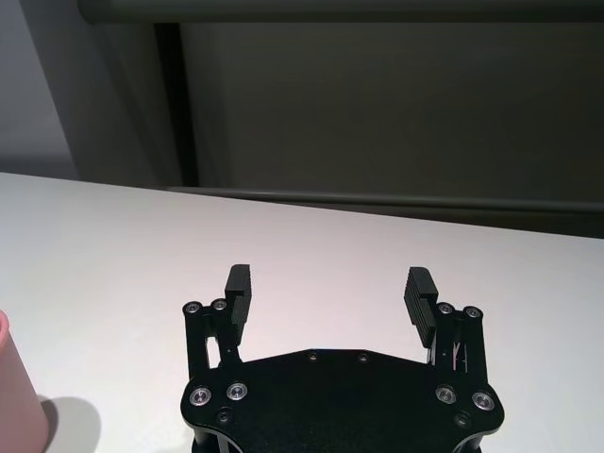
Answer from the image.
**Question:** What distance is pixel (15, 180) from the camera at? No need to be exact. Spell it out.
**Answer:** fifty-six centimetres

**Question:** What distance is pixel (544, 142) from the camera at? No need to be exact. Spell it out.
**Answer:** eighty-six centimetres

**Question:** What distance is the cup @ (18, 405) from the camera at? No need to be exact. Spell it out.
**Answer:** nineteen centimetres

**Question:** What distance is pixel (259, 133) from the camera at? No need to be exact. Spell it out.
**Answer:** ninety-three centimetres

